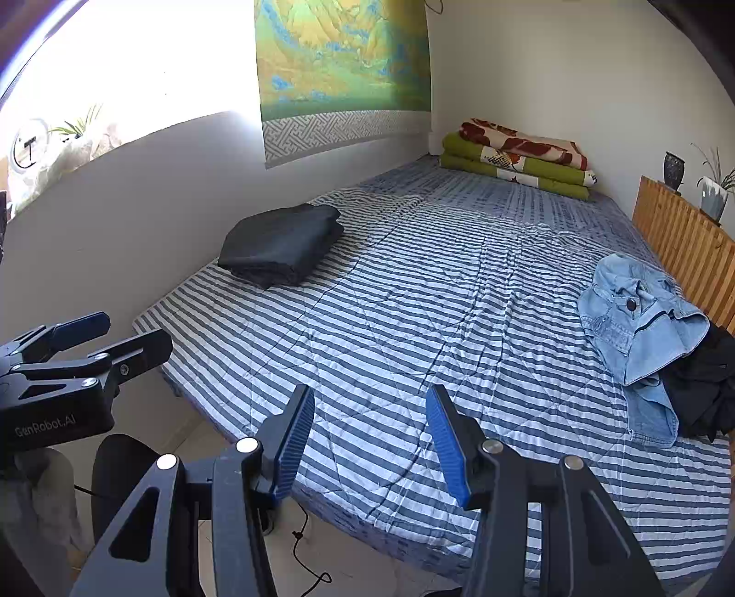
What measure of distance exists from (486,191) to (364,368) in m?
1.001

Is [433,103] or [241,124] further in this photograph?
[433,103]

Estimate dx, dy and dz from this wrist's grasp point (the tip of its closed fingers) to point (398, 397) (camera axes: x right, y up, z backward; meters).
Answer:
(0.038, -0.065, -0.217)

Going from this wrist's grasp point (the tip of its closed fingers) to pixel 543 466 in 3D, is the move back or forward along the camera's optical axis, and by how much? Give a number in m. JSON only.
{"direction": "back", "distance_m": 0.065}

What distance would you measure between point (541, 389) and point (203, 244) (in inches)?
34.22

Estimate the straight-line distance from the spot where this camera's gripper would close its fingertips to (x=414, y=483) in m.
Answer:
0.193

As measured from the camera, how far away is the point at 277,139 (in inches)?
27.76

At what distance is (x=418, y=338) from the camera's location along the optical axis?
42.4 centimetres

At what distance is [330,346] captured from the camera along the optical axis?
1.401 feet

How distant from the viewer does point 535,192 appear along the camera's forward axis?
3.454 ft

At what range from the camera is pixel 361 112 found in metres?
0.946

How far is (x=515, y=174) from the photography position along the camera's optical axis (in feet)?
3.749

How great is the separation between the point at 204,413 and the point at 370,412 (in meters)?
0.254

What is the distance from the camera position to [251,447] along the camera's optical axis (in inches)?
2.86

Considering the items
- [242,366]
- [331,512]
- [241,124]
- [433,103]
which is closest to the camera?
[331,512]

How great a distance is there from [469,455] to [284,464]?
0.178 feet

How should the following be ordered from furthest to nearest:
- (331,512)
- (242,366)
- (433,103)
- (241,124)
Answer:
(433,103) > (241,124) > (242,366) > (331,512)

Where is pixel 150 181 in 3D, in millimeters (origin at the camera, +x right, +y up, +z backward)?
(-550, 344, -498)

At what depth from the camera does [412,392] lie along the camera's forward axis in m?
0.349

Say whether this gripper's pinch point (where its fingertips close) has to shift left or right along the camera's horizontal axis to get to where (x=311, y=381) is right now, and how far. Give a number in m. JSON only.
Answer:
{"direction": "left", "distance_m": 0.078}

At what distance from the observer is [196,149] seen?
1.844 ft

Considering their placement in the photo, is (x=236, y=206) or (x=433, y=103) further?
(x=433, y=103)

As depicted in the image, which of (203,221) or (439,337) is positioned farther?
(203,221)

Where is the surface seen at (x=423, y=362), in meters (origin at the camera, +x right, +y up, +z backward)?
(0.078, -0.064, -0.386)

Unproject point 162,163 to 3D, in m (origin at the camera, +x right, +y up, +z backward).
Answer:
(-0.524, 0.391, -0.501)

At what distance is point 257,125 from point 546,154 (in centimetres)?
128.7

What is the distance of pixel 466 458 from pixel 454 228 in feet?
2.447
